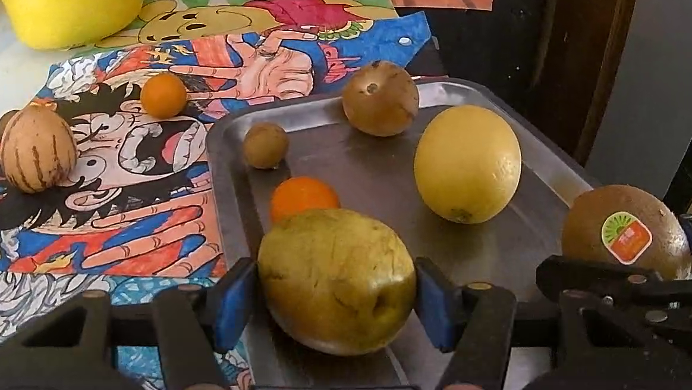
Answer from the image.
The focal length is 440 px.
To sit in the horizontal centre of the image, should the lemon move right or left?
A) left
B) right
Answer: A
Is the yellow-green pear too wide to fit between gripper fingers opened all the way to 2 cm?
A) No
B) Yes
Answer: B
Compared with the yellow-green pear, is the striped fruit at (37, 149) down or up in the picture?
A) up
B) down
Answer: A
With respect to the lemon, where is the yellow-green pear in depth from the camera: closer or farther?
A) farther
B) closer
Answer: B
